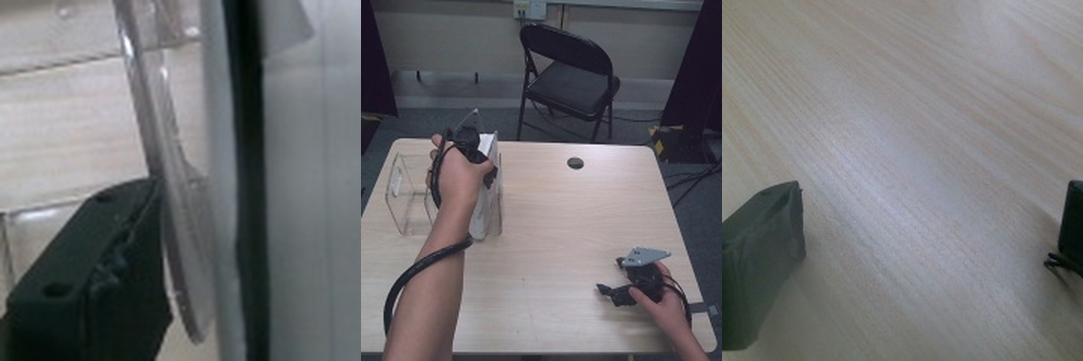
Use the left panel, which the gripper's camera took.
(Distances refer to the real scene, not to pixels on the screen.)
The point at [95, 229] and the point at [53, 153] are 182 millimeters apart.
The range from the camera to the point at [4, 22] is 272 millimeters.
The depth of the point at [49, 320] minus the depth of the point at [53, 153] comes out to -195 millimeters.
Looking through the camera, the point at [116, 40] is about 268 millimeters away.
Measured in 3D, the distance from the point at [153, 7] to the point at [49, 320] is 208 millimeters.
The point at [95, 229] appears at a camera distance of 92 millimeters.
